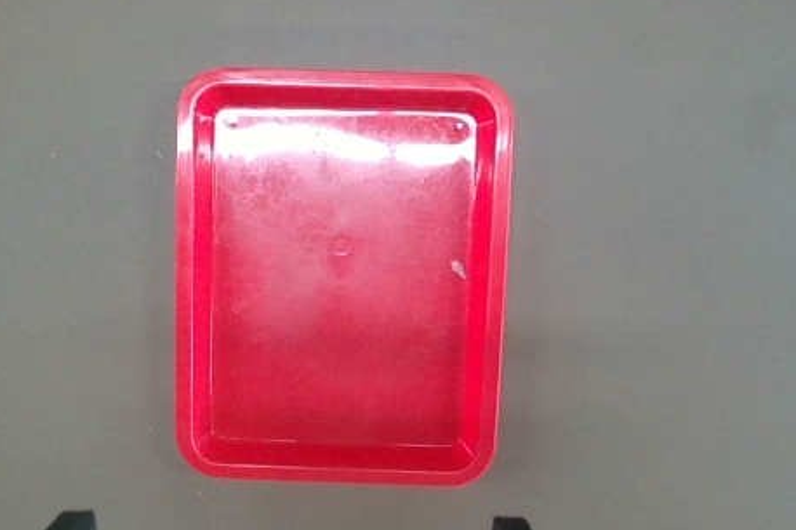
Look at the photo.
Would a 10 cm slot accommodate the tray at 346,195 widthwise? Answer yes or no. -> No
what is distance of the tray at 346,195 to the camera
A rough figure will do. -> 56 cm
